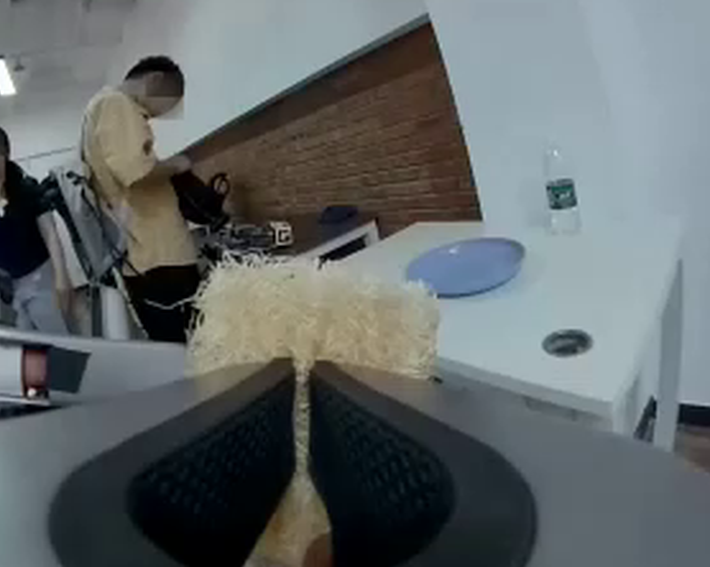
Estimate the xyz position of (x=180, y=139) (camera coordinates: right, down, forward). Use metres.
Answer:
(-1.494, -1.181, 2.885)

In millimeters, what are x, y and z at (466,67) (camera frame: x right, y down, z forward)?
(321, -569, 925)

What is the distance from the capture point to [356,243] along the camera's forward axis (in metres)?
1.764

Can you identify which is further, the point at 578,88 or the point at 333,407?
the point at 578,88

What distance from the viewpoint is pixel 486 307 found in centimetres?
67.8

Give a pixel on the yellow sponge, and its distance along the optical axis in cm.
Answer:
(312,312), 11.9 cm

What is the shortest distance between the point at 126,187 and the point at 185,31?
1.857 metres

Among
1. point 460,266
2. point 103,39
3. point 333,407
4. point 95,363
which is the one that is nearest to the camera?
point 333,407

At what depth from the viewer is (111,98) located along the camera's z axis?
0.951 metres

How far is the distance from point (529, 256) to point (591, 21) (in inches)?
21.32

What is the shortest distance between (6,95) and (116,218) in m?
4.348

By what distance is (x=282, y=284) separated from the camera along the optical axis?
120mm

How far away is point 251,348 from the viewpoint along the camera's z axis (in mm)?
121

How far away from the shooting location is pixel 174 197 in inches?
48.54

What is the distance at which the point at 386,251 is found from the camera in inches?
43.87

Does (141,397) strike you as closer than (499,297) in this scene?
Yes

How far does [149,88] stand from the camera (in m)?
1.114

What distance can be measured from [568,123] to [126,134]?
4.056ft
